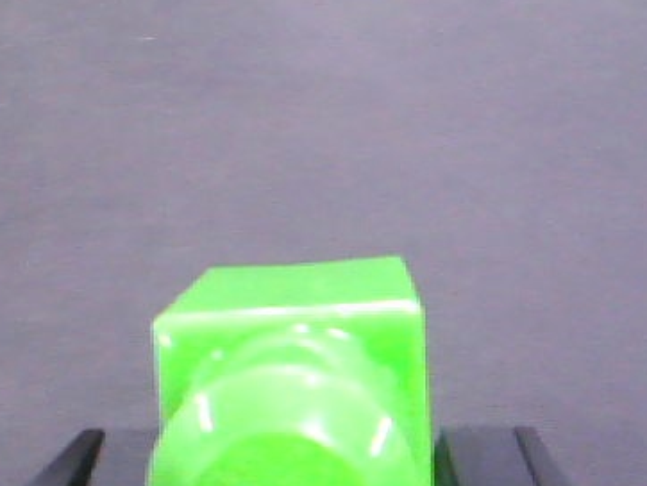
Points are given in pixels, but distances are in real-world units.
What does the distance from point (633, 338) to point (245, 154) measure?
0.295 m

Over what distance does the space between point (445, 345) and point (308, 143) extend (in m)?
0.213

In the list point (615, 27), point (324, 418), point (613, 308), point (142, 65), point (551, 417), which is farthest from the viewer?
point (615, 27)

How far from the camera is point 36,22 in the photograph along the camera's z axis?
0.776 meters

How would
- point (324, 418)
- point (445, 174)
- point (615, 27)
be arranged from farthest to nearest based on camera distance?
1. point (615, 27)
2. point (445, 174)
3. point (324, 418)

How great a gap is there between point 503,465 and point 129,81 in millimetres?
654

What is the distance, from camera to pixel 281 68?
0.738 meters

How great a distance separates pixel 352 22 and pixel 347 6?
3.0 cm

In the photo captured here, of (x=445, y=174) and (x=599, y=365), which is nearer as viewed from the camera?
(x=599, y=365)

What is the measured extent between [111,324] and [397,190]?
22.5 centimetres

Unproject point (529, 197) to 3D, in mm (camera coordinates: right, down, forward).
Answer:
(146, -32, 630)

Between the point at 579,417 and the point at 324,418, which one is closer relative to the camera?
the point at 324,418

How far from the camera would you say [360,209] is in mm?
611

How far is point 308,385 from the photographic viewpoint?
9.5 centimetres

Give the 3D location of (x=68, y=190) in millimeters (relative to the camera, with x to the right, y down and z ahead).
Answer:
(-178, -37, 612)

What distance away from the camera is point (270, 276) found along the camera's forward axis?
126 millimetres

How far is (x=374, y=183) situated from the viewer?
0.634 m

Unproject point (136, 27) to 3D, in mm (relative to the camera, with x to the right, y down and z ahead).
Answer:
(-166, -191, 778)

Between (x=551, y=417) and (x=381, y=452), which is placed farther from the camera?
(x=551, y=417)

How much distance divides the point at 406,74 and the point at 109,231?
297 mm

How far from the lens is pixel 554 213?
2.026 feet

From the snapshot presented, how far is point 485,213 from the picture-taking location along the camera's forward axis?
614mm

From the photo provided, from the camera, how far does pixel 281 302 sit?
110 millimetres
